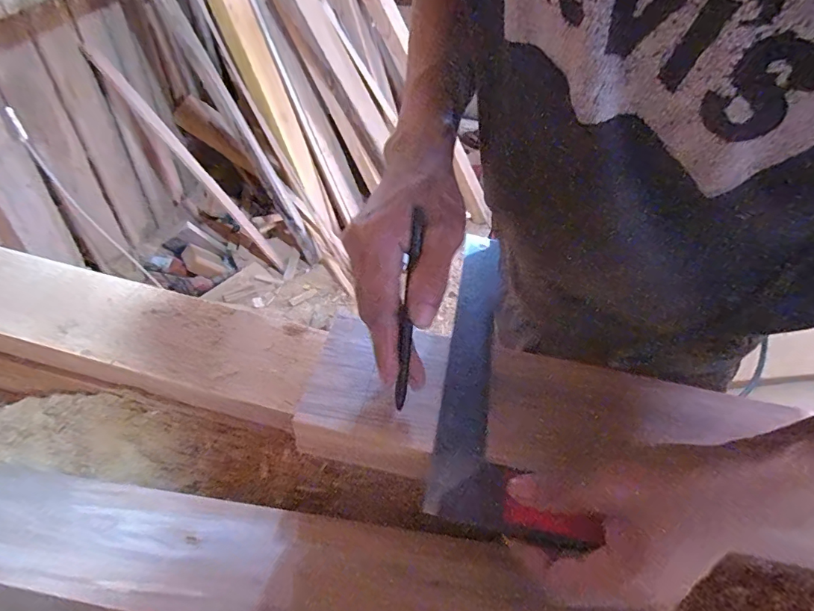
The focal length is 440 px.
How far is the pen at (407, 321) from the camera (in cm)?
29.6
